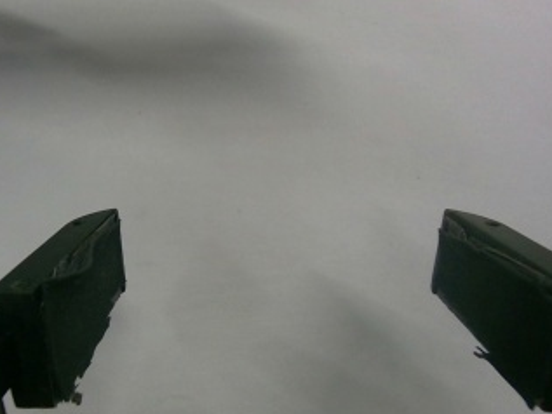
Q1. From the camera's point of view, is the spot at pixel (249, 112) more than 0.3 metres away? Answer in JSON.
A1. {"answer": false}

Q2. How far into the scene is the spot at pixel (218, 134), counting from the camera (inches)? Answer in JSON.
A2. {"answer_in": 6.0}

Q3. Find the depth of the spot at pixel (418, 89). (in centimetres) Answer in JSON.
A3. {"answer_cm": 18.3}

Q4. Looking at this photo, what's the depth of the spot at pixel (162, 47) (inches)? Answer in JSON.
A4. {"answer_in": 6.9}

